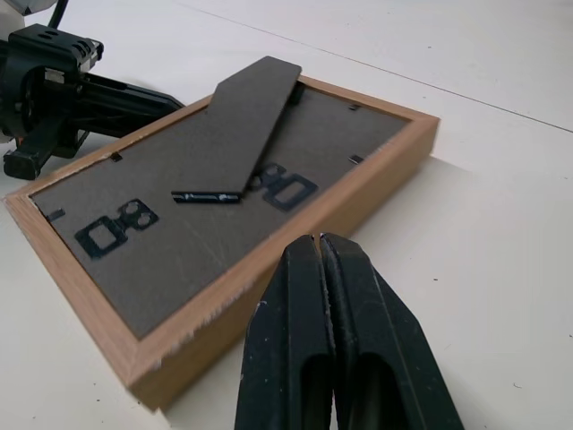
1. How far back from the lens is pixel column 466, row 170?
6.6 inches.
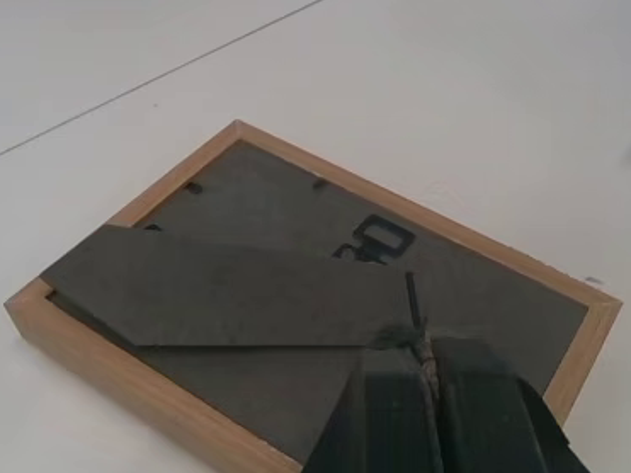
2. How far back from the lens is pixel column 189, row 319?
7.5 inches.
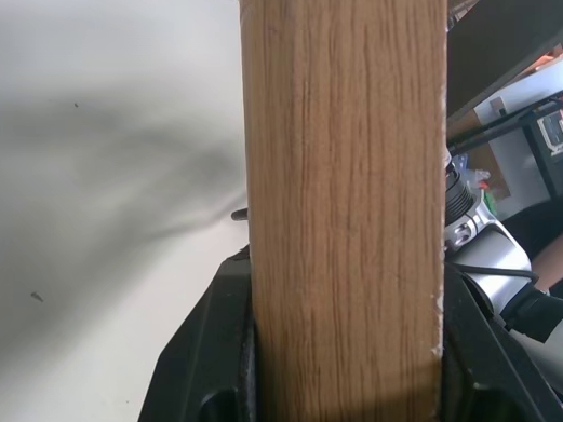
3. How far back from the lens is pixel column 136, row 280?
9.7 inches.
